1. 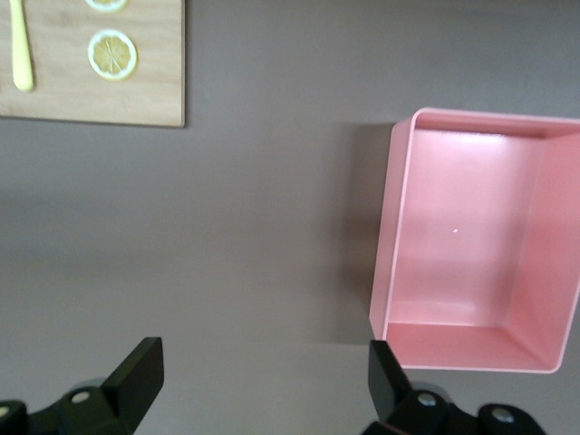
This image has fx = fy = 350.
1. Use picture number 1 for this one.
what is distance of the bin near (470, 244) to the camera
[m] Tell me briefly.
It's roughly 0.526 m from the lens.
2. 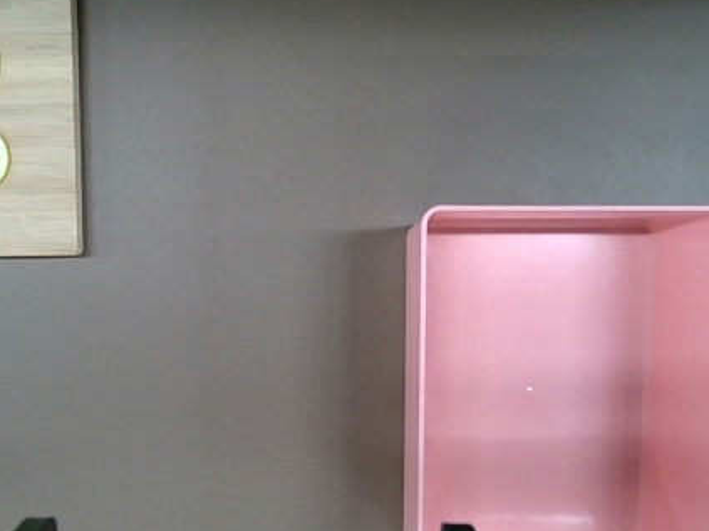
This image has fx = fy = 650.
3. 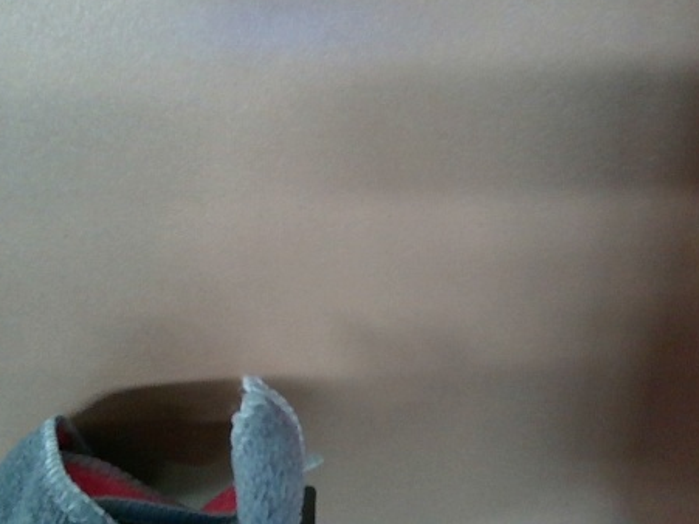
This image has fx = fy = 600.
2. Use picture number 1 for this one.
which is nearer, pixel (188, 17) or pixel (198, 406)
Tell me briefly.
Pixel (188, 17).
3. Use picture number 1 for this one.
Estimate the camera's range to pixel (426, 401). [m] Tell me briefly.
About 0.102 m.
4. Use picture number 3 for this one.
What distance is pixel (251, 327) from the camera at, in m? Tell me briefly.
I'd estimate 0.192 m.
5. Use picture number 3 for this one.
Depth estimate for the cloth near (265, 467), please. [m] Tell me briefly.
0.120 m.
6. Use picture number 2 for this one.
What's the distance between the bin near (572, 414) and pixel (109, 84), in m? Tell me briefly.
Around 0.510 m, point to point.
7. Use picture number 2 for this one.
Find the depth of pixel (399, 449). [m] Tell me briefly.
Maybe 0.588 m.
